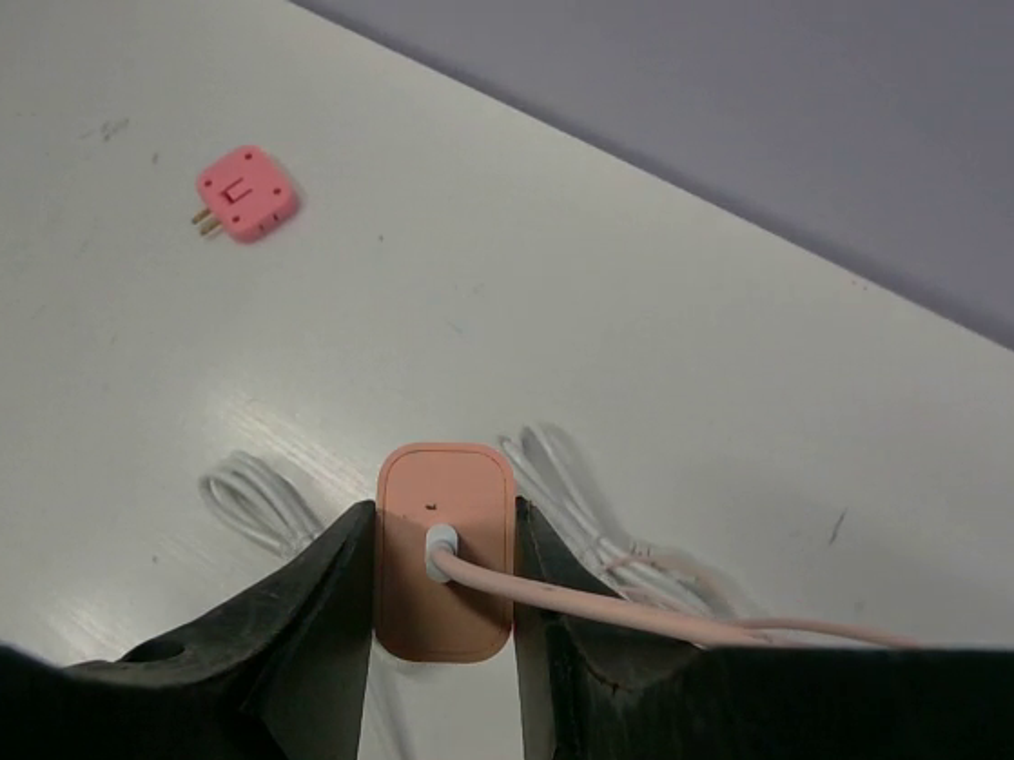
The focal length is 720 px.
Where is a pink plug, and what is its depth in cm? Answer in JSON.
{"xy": [247, 194], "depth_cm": 51.8}
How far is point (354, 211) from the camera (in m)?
0.52
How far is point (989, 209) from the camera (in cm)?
39.0
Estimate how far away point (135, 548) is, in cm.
46.3
